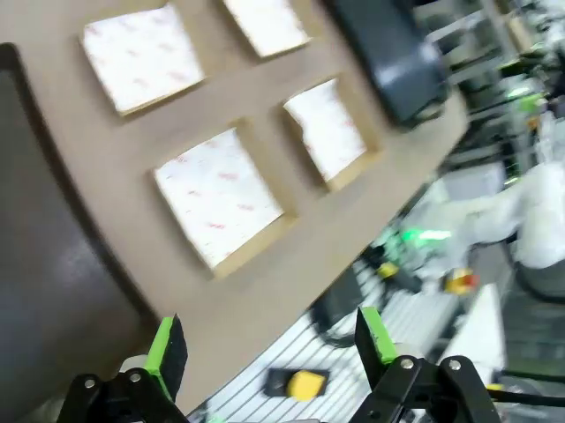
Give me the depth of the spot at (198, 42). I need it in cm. 37.0 centimetres
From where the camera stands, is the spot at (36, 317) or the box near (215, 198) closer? The spot at (36, 317)
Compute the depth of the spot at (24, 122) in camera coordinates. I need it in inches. 10.0 inches
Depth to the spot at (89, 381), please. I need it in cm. 7.9 centimetres
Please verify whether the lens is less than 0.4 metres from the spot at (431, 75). No
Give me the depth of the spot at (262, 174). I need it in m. 0.408 metres
